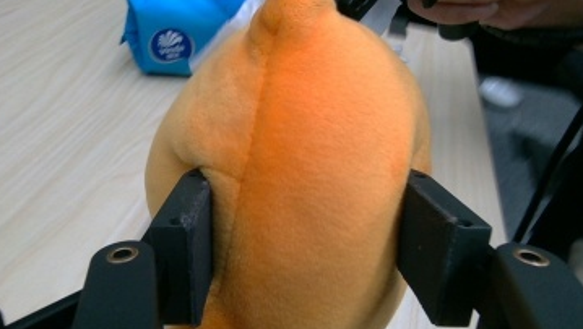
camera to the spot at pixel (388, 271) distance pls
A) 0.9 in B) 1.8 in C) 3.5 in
C
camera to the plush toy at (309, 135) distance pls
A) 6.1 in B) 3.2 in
B
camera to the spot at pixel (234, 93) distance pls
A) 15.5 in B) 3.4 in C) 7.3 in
B
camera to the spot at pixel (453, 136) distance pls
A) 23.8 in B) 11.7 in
B
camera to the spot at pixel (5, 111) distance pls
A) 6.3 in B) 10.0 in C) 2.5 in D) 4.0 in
B
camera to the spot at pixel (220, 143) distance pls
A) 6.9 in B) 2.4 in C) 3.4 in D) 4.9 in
C
